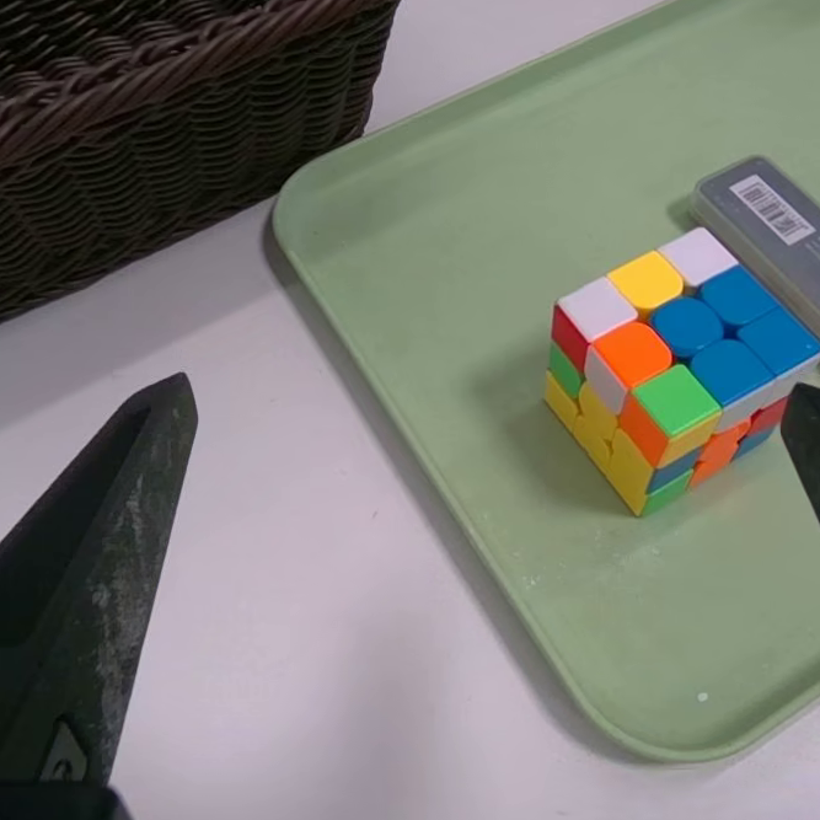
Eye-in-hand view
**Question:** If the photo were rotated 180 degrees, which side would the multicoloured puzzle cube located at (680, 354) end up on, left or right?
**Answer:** left

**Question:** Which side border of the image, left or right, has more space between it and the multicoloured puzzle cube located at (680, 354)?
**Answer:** left

